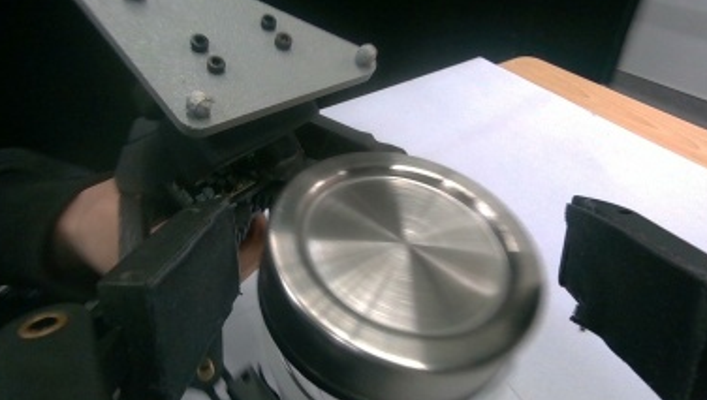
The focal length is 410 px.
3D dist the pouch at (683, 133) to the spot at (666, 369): no pouch in this image
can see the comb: no
